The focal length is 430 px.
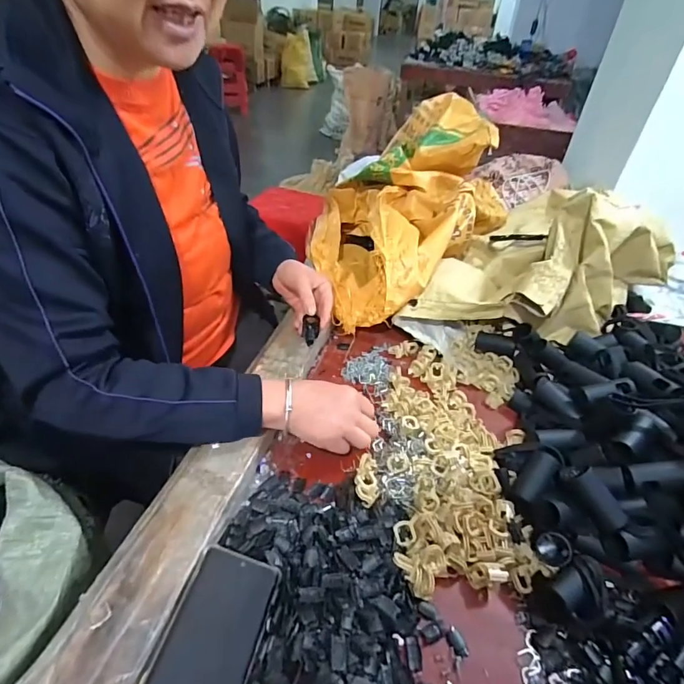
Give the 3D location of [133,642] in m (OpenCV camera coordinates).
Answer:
(-0.169, 0.245, 0.347)

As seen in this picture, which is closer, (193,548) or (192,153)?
(193,548)

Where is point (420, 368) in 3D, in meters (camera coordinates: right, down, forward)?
(0.122, 0.041, 0.663)

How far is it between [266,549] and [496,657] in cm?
23.5

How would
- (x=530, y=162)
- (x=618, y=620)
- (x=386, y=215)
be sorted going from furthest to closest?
(x=530, y=162) > (x=386, y=215) > (x=618, y=620)

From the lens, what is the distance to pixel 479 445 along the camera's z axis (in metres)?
0.557

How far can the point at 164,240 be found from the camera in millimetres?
502

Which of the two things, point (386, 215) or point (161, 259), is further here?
point (386, 215)

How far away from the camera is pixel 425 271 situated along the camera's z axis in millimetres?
682

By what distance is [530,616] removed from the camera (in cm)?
41.8

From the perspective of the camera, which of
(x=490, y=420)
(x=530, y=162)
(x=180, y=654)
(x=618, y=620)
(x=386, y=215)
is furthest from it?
(x=530, y=162)

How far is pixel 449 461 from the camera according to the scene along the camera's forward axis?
51.3 centimetres

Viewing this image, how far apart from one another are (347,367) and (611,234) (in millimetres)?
437

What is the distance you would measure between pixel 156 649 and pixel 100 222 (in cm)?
38.8

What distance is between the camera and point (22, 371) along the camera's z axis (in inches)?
16.43

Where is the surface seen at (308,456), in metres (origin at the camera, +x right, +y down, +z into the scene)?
(-0.043, 0.146, 0.544)

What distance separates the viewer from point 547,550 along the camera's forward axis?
0.474m

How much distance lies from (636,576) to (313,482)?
352 mm

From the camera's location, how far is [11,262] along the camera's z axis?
38.0cm

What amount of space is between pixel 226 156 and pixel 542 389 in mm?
554

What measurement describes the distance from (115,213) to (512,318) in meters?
0.578

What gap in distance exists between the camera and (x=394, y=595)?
40.0 centimetres

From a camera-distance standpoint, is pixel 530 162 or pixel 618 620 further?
pixel 530 162
